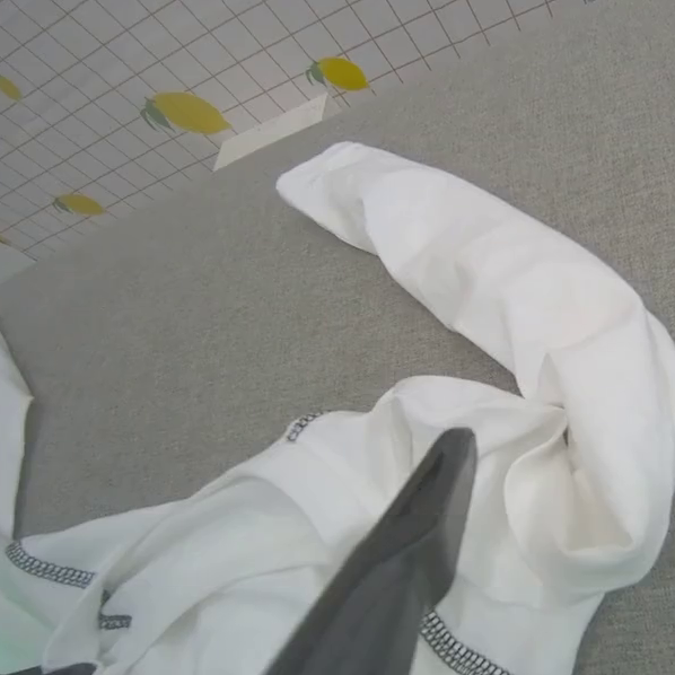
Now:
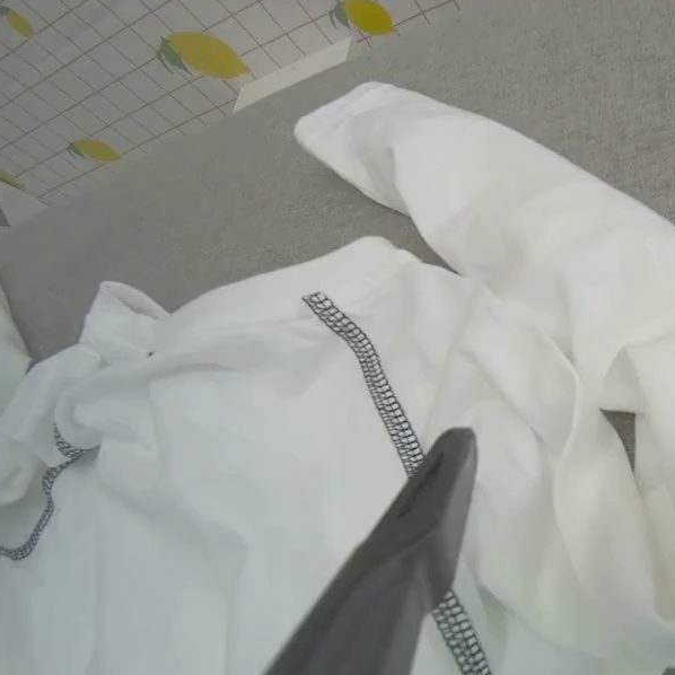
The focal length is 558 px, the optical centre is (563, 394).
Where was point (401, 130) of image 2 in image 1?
[368, 183]
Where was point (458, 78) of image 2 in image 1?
[420, 136]
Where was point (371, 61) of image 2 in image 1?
[344, 121]
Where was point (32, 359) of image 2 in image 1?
[33, 397]
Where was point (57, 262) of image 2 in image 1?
[55, 309]
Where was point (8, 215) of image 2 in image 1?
out of view
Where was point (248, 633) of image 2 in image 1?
[244, 613]
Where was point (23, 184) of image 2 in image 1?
[8, 239]
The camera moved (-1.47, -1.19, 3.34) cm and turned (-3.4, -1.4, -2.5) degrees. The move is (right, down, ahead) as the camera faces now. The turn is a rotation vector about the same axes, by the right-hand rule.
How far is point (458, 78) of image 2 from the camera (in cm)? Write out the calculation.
Match in image 1: (420, 136)
Lens distortion: small
With the camera's turn undone = (420, 136) rotated by (3.4, 1.4, 2.5) degrees = (443, 90)
Parallax in x = 443 - 458 = -15 px
Pixels from centre = 443 - 563 = -120 px
Depth = (focal length × move right - pixels from centre × move ahead) / parallax = (558 × (-1.47) - (-120) × 3.34) / (-15) = (-820.26 - (-400.8)) / (-15) = -419.46 / (-15) = 28.0 cm
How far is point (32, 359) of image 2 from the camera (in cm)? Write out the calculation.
Match in image 1: (33, 397)
Lens distortion: too large to triangulate
Estimated depth ≈ 30.9 cm
